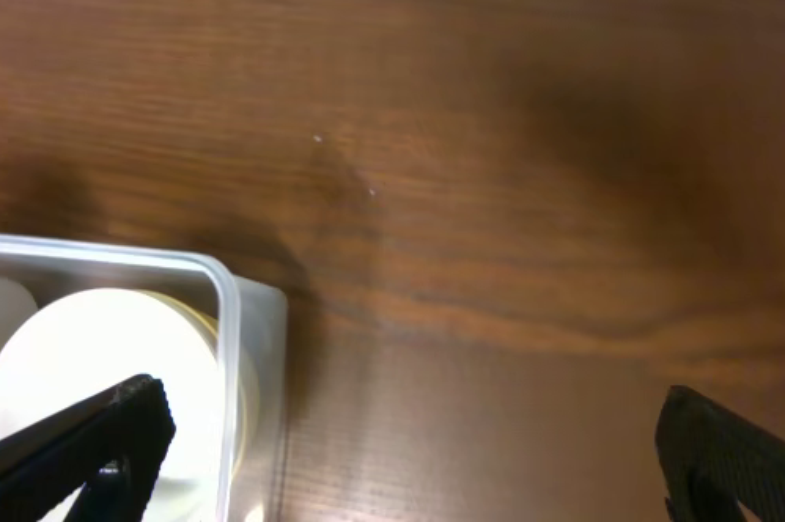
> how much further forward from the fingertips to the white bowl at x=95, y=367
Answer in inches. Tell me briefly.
The white bowl at x=95, y=367: 4.4 inches.
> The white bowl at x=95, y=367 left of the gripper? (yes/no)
yes
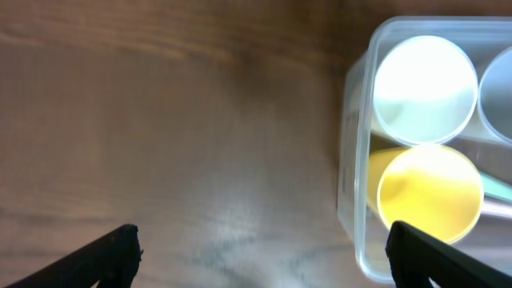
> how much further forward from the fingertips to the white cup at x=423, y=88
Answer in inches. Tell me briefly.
The white cup at x=423, y=88: 4.7 inches.
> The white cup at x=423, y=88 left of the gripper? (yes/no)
no
